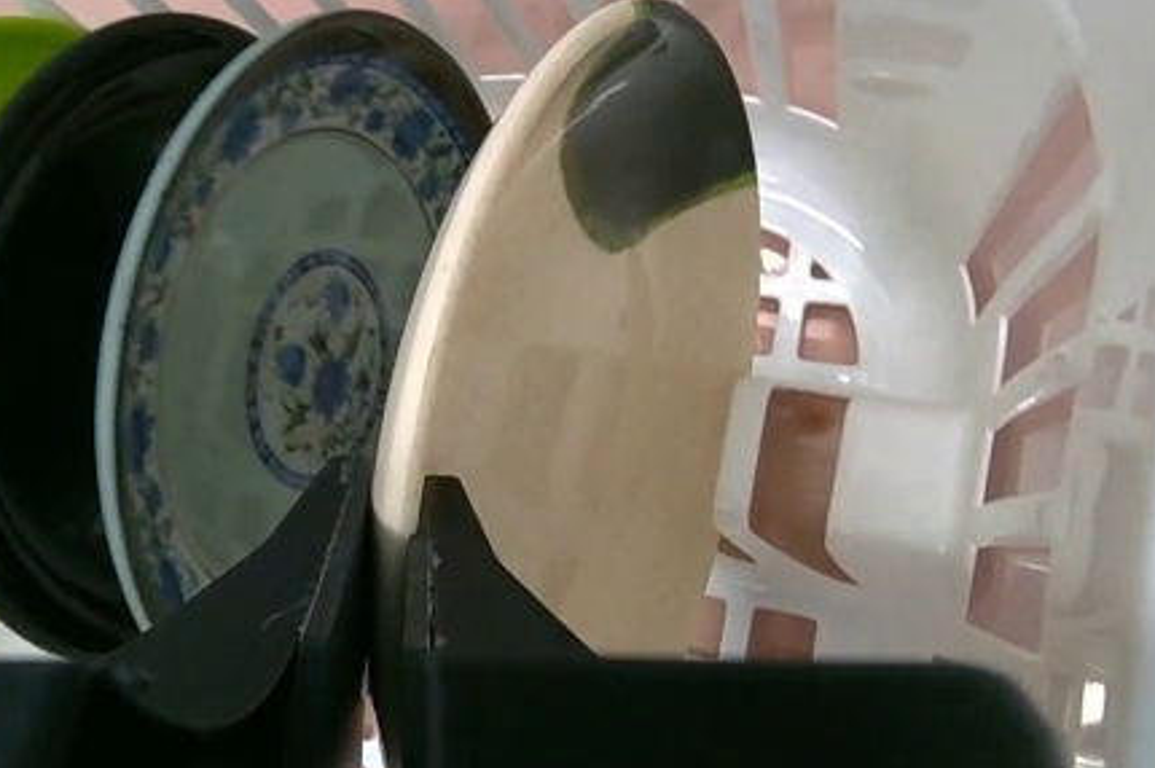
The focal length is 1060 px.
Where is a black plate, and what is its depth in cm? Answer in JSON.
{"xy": [22, 404], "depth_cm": 20.5}
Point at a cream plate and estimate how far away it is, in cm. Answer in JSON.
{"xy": [597, 393], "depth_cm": 18.5}
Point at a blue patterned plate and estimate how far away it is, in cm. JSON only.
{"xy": [283, 323], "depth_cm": 21.7}
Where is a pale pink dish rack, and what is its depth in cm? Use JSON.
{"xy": [1150, 175], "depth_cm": 12.1}
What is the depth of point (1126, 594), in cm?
10.7
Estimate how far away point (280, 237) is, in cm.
21.2
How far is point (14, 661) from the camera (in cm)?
3.5
